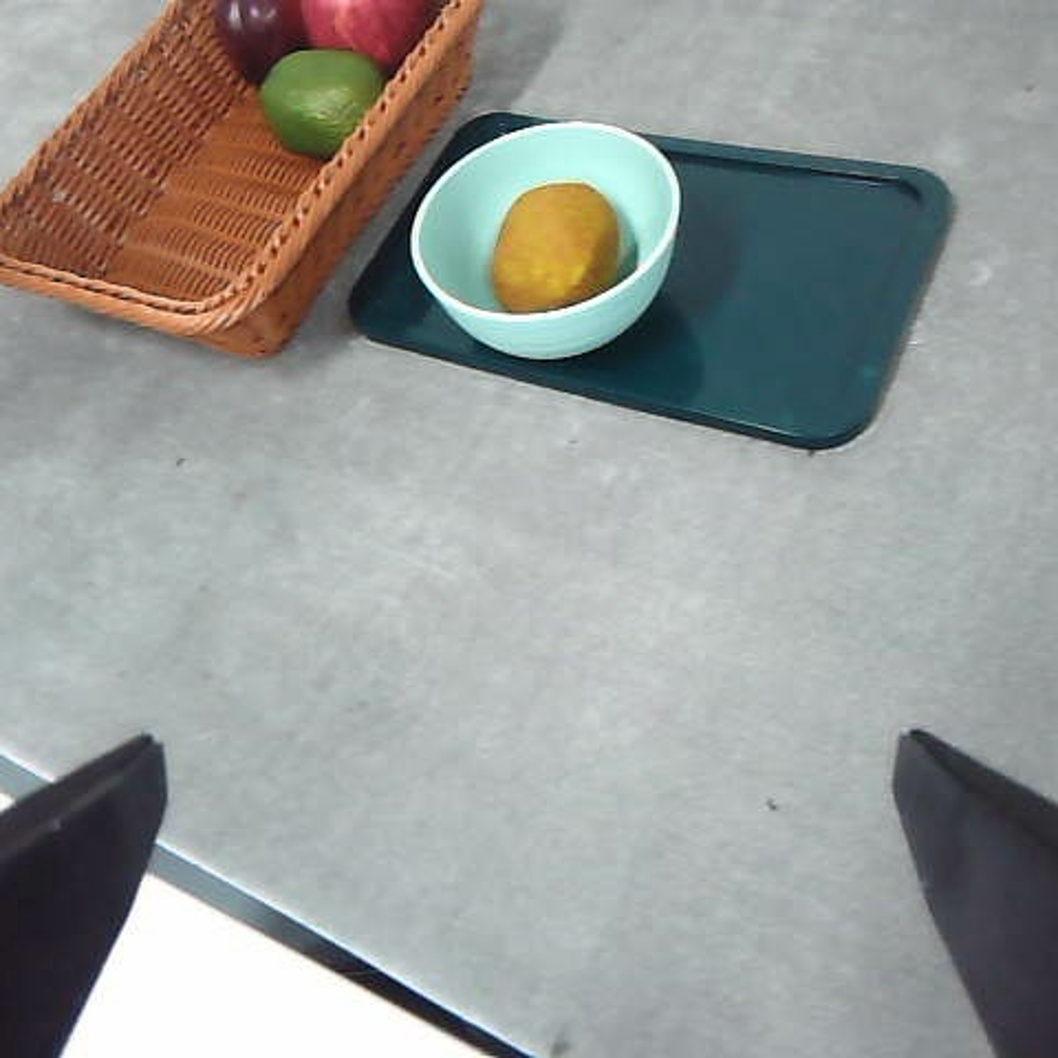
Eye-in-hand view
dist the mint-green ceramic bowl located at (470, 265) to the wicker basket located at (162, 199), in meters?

0.225 meters.

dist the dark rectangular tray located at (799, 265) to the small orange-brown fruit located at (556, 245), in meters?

0.116 meters.

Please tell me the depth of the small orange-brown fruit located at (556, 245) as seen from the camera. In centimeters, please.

44.1 centimeters.

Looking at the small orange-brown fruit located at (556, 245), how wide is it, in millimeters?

57 millimeters.

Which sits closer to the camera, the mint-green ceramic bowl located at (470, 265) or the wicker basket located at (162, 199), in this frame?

The mint-green ceramic bowl.

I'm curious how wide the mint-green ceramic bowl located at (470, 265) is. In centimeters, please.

12.0 centimeters.

